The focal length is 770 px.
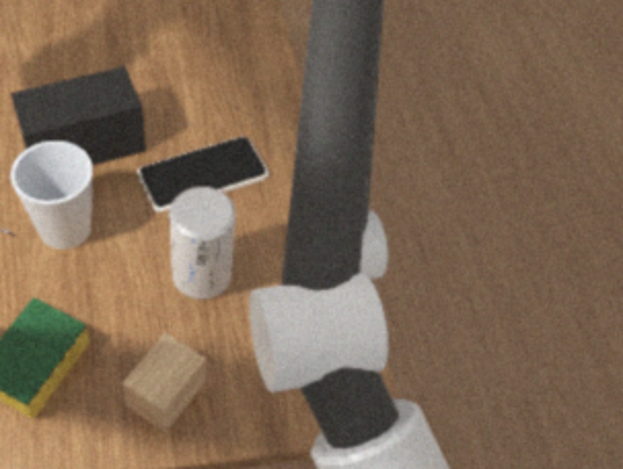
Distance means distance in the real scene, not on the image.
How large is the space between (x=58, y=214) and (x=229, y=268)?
7.54 inches

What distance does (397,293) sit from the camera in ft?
5.709

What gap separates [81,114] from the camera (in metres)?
0.875

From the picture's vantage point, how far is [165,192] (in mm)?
916

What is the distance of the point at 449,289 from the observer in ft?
5.787

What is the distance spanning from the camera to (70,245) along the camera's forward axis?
2.811ft

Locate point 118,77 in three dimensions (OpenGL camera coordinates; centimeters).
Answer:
(-23.2, 19.0, -91.6)

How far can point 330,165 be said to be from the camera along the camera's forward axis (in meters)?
0.497

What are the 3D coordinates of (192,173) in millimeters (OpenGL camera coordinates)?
(-146, 74, -937)

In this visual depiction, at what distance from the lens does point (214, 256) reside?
2.554ft

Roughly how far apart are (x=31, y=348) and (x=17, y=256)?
150 mm

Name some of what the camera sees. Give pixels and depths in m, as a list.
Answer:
- box (85,116): 0.874 m
- cup (52,182): 0.854 m
- block (165,381): 0.724 m
- sponge (31,356): 0.735 m

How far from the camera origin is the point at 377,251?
0.708 meters

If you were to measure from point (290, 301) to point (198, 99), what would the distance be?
0.618 metres
